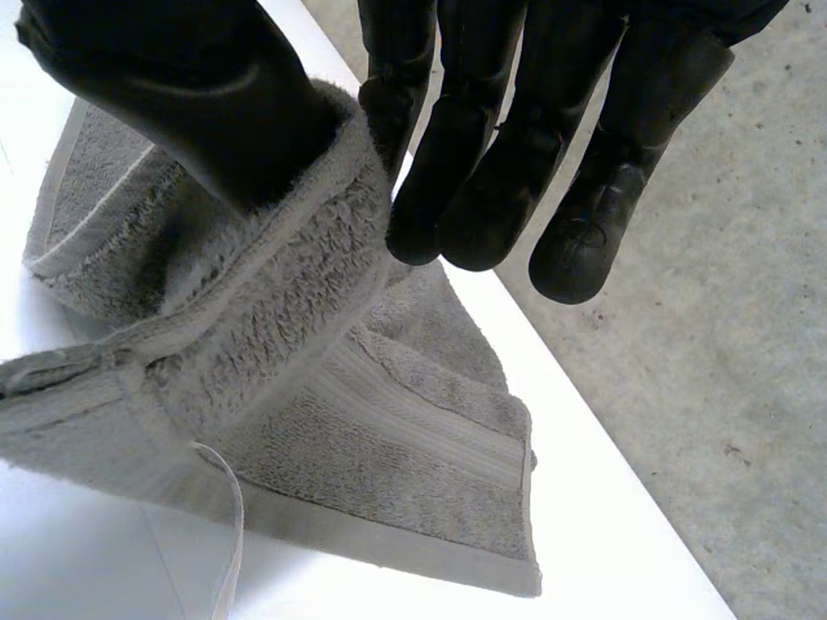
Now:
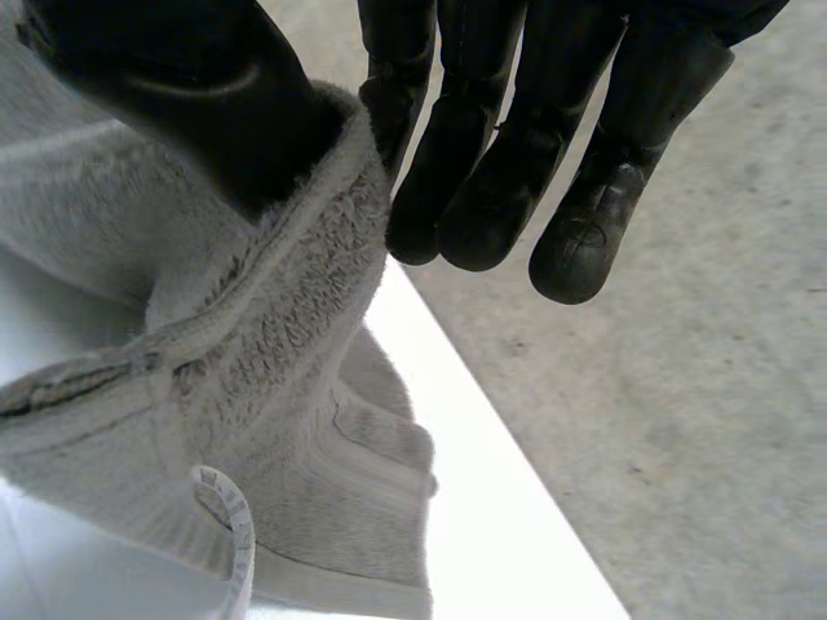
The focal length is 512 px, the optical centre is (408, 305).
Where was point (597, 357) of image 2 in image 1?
[689, 328]
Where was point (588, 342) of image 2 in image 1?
[678, 313]
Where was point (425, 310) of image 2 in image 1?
[498, 283]
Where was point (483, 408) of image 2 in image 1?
[563, 384]
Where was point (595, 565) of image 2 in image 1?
[687, 550]
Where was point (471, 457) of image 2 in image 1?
[554, 434]
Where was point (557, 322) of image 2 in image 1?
[643, 292]
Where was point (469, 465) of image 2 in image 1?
[554, 442]
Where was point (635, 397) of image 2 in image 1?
[732, 371]
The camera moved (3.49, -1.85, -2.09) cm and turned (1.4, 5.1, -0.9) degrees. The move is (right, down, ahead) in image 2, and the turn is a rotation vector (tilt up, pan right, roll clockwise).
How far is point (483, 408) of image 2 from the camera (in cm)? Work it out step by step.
Same point in image 1: (563, 384)
Lens distortion: small
Corrected for the turn = (563, 384) rotated by (-1.4, -5.1, 0.9) degrees = (514, 397)
Disparity in x = 514 - 483 = 31 px
Pixels from centre = 514 - 408 = 106 px
Depth = (focal length × move right - pixels from centre × move ahead) / disparity = (512 × 3.49 - 106 × (-2.09)) / 31 = (1786.88 - (-221.54)) / 31 = 2008.42 / 31 = 64.8 cm
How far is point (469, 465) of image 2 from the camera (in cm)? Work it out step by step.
Same point in image 1: (554, 442)
Lens distortion: small
Corrected for the turn = (554, 442) rotated by (-1.4, -5.1, 0.9) degrees = (504, 454)
Disparity in x = 504 - 469 = 35 px
Pixels from centre = 504 - 408 = 96 px
Depth = (focal length × move right - pixels from centre × move ahead) / disparity = (512 × 3.49 - 96 × (-2.09)) / 35 = (1786.88 - (-200.64)) / 35 = 1987.52 / 35 = 56.8 cm
